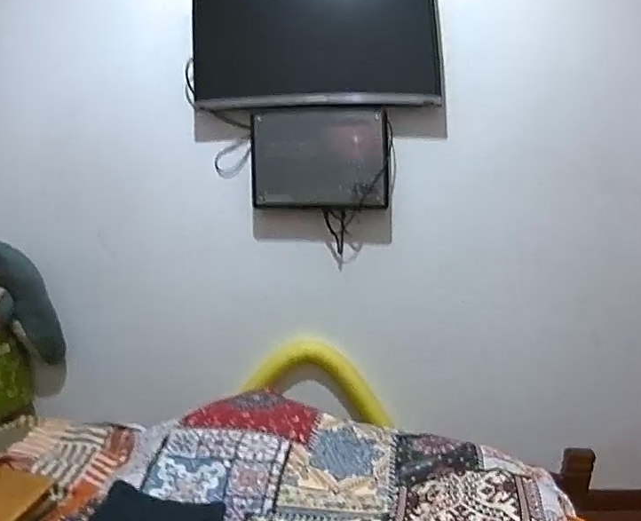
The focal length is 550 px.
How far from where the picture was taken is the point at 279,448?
2.814 feet

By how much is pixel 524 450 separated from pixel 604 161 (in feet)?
3.209

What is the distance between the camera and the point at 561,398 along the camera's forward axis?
164.7 cm

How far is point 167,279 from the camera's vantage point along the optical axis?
68.15 inches

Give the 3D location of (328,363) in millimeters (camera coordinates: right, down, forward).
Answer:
(25, 317, 1682)

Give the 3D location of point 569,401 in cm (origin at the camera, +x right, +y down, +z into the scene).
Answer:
(83.7, 41.8, 164.5)

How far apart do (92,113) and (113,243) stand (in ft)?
1.523

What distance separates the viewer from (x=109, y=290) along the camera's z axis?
5.733 feet

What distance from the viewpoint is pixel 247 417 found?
935 millimetres

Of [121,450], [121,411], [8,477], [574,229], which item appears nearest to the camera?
[8,477]

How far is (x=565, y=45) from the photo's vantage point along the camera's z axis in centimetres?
156.0

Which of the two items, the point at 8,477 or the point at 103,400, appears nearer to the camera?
the point at 8,477

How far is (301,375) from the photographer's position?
169.9cm

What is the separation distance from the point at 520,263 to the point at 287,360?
79.5 centimetres

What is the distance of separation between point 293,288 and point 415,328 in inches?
15.53

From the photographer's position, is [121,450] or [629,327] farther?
[629,327]

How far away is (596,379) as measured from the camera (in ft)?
5.351

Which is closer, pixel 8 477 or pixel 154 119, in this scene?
pixel 8 477

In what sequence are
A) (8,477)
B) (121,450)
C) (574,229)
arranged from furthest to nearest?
1. (574,229)
2. (121,450)
3. (8,477)

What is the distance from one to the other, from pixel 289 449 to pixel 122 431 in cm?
48.4

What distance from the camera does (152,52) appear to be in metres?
1.686

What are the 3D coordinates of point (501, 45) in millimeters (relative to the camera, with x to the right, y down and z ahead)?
(577, -696, 1581)

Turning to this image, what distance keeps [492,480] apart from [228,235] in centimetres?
118.0
